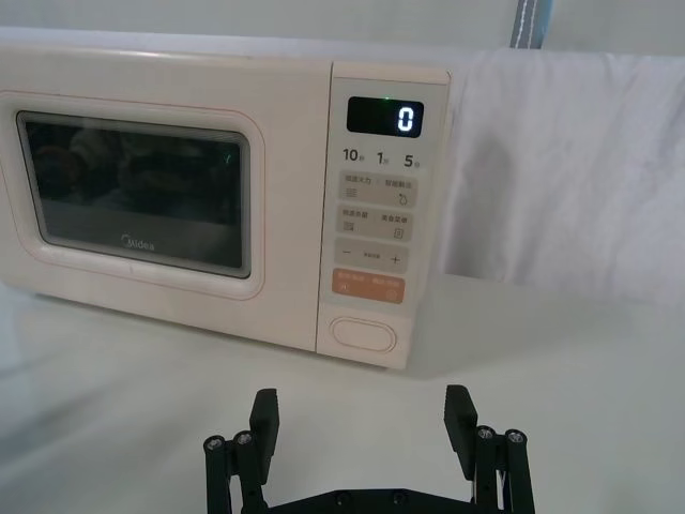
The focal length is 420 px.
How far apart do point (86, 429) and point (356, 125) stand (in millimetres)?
289

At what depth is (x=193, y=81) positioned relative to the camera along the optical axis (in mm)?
315

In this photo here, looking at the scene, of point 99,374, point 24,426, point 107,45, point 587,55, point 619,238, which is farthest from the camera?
point 619,238

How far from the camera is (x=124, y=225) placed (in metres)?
0.387

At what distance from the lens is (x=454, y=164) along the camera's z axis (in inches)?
24.66

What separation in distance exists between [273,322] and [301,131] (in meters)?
0.170

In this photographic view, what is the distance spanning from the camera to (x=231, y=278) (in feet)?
1.247

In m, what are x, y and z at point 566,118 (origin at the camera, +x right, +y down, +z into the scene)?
(0.309, -0.194, 0.573)

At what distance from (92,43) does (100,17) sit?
23.14 inches

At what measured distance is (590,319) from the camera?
0.503 metres

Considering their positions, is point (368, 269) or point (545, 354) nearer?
point (368, 269)

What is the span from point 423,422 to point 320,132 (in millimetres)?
235

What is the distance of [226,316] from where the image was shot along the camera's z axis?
0.391m

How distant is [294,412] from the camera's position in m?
0.328

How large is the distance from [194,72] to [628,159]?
564 millimetres

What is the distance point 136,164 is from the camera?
14.13 inches

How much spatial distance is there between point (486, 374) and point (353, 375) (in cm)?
12.5

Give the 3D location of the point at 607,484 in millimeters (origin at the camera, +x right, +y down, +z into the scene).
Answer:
(184, 155, 288)

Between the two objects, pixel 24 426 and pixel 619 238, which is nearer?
pixel 24 426

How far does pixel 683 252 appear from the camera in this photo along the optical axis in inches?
23.16

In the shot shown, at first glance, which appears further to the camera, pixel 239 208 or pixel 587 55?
pixel 587 55

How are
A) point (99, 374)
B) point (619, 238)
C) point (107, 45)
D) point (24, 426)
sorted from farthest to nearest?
point (619, 238) → point (99, 374) → point (107, 45) → point (24, 426)

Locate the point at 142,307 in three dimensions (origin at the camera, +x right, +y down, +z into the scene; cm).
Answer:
(-19.5, 4.7, 41.2)
